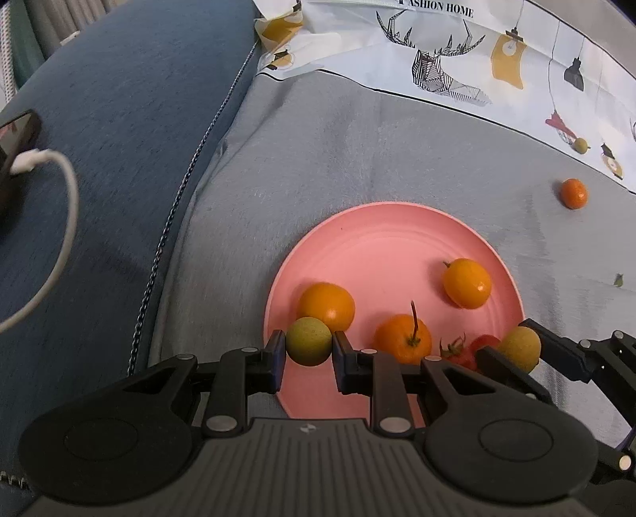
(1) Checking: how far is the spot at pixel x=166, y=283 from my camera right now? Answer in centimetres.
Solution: It's about 20.0cm away.
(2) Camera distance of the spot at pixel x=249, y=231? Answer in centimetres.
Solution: That's 22.6cm.
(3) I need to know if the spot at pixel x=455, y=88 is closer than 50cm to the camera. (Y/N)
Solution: Y.
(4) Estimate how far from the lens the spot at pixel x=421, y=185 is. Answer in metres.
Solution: Maybe 0.264m.
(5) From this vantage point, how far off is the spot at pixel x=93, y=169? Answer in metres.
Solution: 0.124m or so.
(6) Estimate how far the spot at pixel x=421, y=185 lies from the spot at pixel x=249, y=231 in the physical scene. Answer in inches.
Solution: Just about 6.6in.
